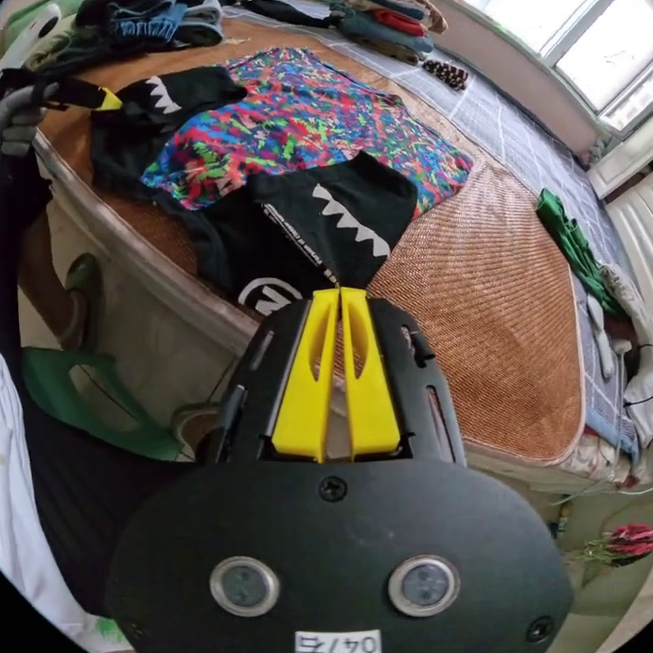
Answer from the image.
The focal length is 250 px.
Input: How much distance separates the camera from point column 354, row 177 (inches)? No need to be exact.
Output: 11in
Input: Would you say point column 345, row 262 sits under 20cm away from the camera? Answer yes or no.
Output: no
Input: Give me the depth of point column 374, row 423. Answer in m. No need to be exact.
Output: 0.07m
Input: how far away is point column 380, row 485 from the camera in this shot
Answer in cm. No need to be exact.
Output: 5cm
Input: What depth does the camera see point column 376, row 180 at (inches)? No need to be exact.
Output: 11in
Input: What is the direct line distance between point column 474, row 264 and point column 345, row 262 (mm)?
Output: 204mm
